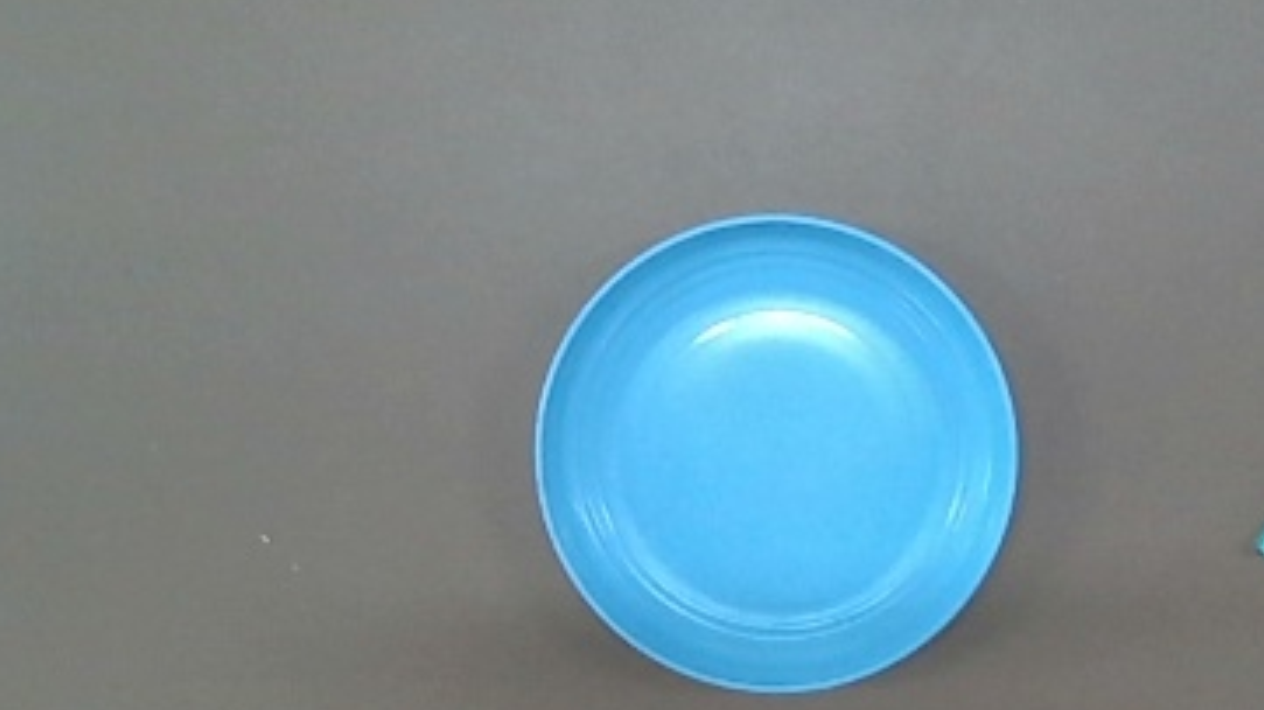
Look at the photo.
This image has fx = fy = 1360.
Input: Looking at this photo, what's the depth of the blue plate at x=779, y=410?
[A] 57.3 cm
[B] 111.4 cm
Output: [A]
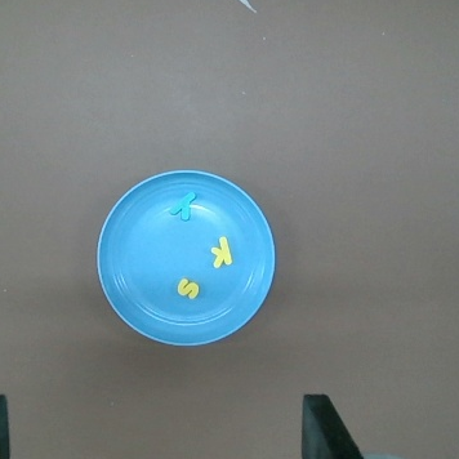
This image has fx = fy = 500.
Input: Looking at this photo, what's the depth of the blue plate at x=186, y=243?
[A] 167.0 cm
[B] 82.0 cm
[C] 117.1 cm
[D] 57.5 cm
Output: [D]
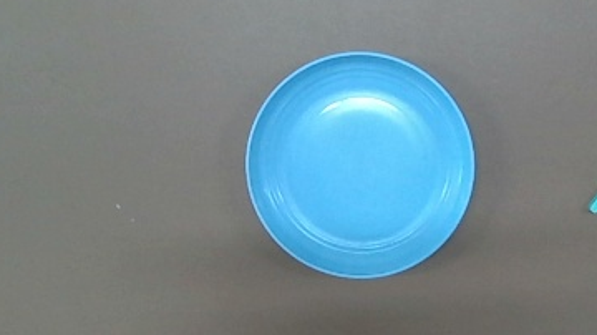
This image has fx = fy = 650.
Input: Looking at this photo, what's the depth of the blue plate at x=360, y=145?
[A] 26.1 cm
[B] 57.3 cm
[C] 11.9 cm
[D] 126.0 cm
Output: [B]
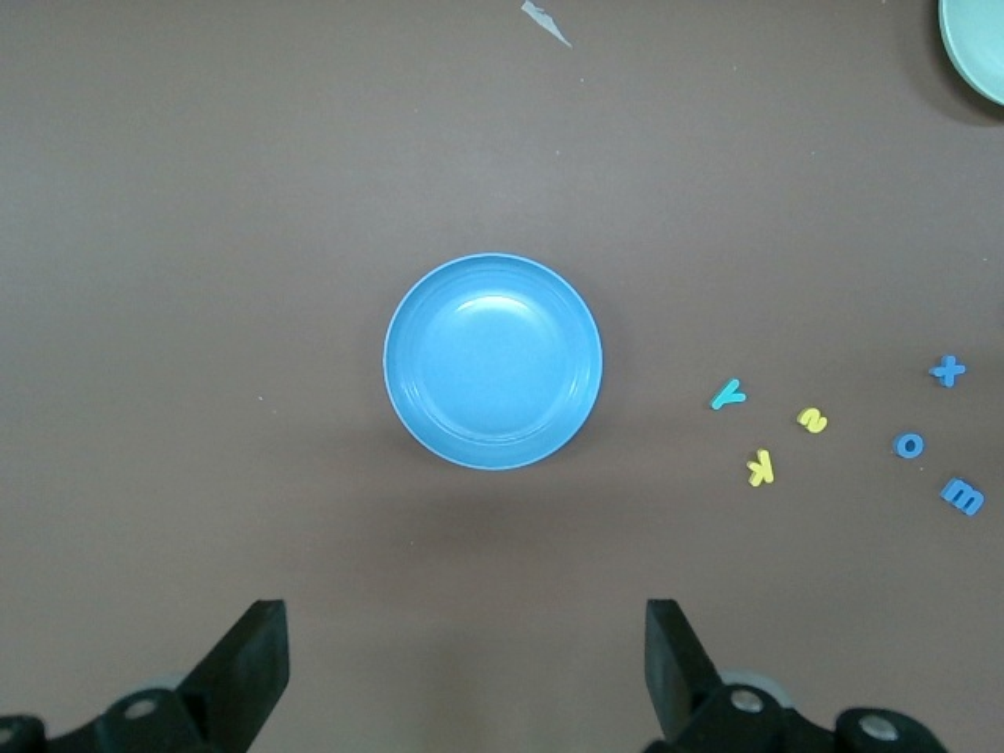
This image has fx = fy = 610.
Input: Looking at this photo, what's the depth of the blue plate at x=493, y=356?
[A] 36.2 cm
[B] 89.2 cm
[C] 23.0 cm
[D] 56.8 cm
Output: [D]
